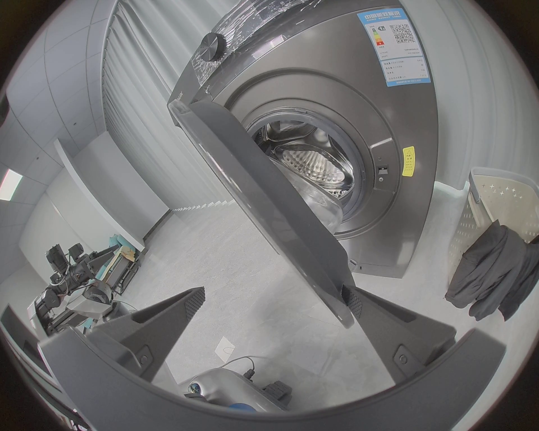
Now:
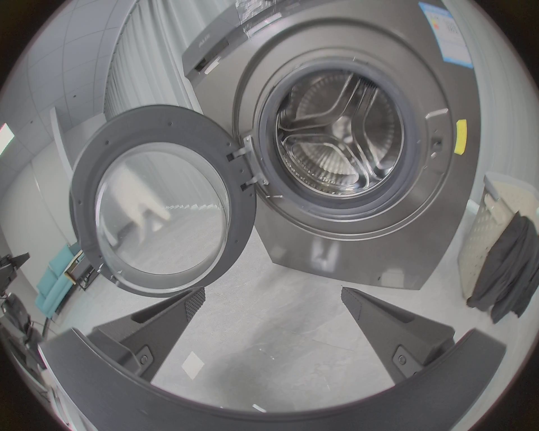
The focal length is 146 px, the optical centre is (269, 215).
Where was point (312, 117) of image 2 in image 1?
[294, 128]
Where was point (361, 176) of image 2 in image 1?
[347, 175]
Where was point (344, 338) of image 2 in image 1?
[332, 316]
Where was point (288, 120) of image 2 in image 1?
[274, 132]
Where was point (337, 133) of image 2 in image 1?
[318, 138]
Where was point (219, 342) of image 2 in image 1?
[239, 320]
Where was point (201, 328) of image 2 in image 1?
[226, 311]
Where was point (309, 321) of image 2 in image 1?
[306, 302]
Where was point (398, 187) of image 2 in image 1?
[353, 203]
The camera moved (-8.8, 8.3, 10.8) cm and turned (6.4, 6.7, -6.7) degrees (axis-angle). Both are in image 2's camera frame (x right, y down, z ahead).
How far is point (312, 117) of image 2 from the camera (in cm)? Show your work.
In image 1: (294, 128)
Lens distortion: too large to triangulate
Estimated depth ≈ 46.6 cm
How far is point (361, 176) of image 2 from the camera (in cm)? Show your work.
In image 1: (347, 175)
Lens distortion: too large to triangulate
Estimated depth ≈ 50.0 cm
